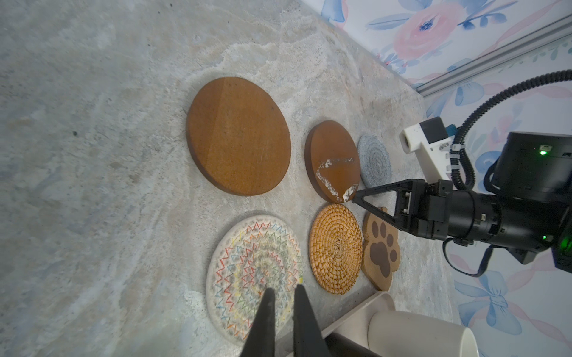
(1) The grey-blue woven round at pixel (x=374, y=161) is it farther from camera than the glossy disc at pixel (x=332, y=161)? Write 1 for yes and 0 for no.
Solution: 1
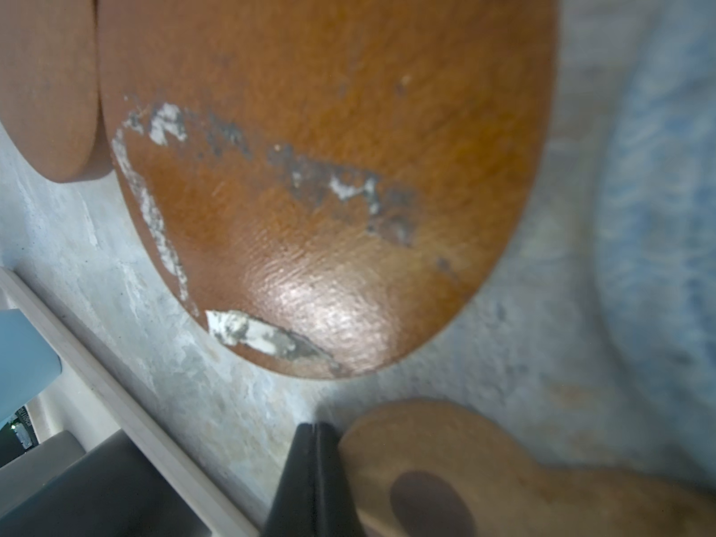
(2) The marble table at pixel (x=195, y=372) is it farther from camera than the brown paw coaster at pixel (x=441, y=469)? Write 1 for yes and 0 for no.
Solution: 1
